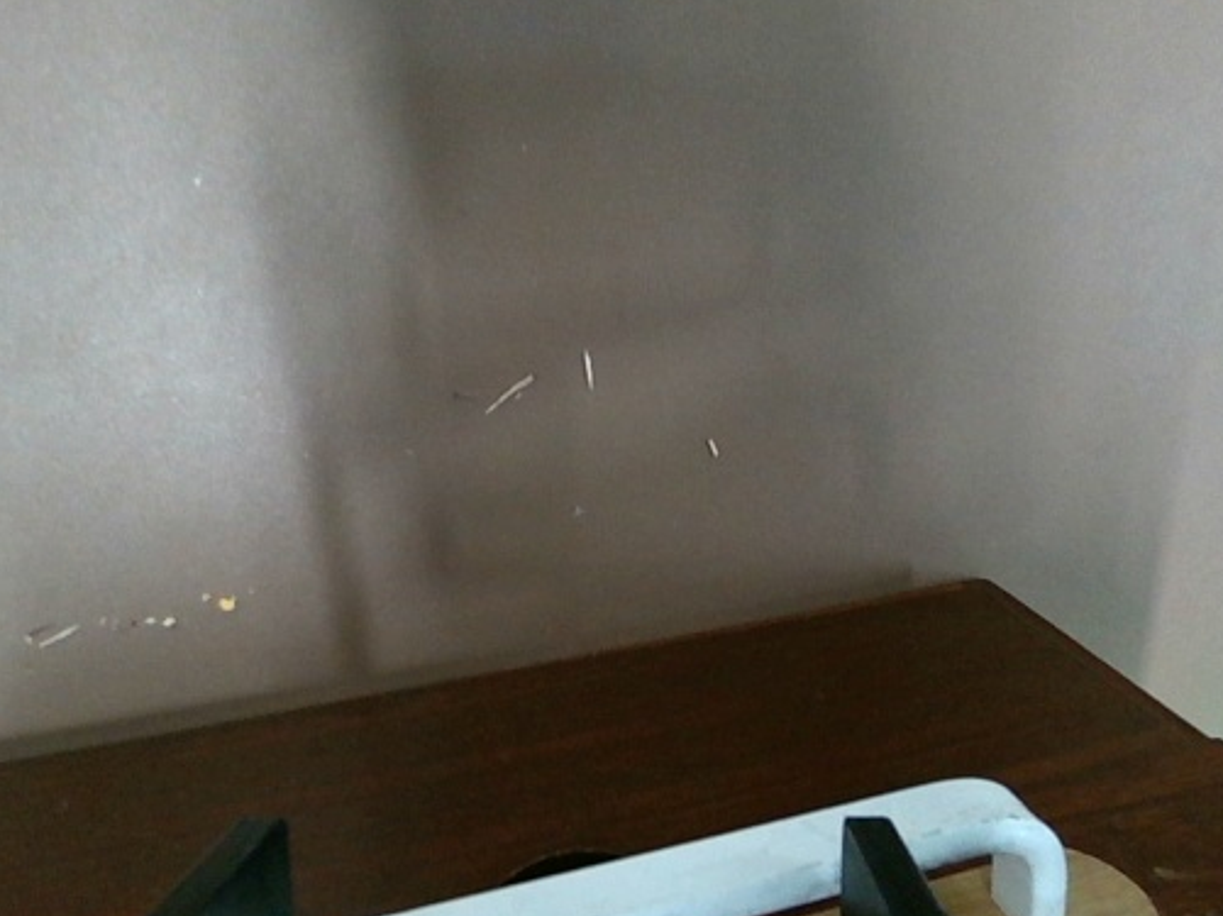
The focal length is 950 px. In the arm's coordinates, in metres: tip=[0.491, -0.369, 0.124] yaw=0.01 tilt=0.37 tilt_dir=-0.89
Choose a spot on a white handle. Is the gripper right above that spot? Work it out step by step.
White handle: pixel (665, 900)
Going straight down, the gripper lands at: (563, 842)
Offset right in the image ≈ 0.013 m
Offset up in the image ≈ 0.001 m
Image right, in the arm's axes = (cos(yaw), sin(yaw)) = (cos(0.01), sin(0.01)) = (1.000, 0.010)
Image up, in the arm's axes = (-sin(yaw), cos(yaw)) = (-0.010, 1.000)
Move = offset right × image right + offset up × image up = 0.013 × (1.000, 0.010) + 0.001 × (-0.010, 1.000) = (0.013, 0.001) m
Goal = tip + move = (0.491, -0.369) + (0.013, 0.001) = (0.504, -0.368) m
Length of the move = √(0.013² + 0.001²) = 0.013 m
Lined up (within 0.02 m)? 0.013 < 0.02, so yes
